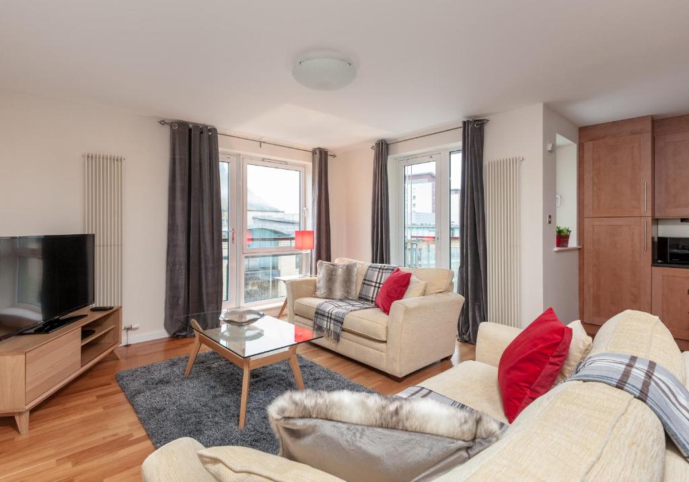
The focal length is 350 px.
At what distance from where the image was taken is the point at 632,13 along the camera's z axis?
204cm

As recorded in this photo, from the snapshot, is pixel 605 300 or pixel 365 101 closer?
pixel 365 101

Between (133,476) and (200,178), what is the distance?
10.1ft

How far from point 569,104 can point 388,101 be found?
70.5 inches

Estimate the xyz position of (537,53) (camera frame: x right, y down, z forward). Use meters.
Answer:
(1.36, -1.32, 2.50)

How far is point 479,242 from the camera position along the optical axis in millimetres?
3865

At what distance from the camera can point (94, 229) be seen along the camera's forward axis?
140 inches

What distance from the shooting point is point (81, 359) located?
9.28 ft

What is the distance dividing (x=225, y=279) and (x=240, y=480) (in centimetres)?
432

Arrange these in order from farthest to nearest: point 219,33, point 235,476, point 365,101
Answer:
point 365,101
point 219,33
point 235,476

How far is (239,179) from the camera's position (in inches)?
190

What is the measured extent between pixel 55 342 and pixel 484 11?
3.46 meters

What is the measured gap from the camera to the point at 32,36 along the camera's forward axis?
2.26 metres

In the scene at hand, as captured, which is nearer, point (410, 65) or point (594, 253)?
point (410, 65)

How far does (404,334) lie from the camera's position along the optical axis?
9.21 feet

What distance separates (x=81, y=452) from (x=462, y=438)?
2289 mm

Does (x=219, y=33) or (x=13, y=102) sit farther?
(x=13, y=102)

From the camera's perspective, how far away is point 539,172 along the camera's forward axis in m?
3.48

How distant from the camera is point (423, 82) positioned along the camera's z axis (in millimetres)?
3000

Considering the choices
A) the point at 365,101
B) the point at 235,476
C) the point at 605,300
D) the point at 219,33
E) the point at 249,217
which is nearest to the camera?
the point at 235,476

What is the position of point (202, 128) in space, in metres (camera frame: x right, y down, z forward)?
(-1.65, -1.30, 4.12)

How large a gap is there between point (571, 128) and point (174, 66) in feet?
13.6

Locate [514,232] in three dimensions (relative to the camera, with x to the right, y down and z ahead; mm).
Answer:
(1760, -87, 3674)
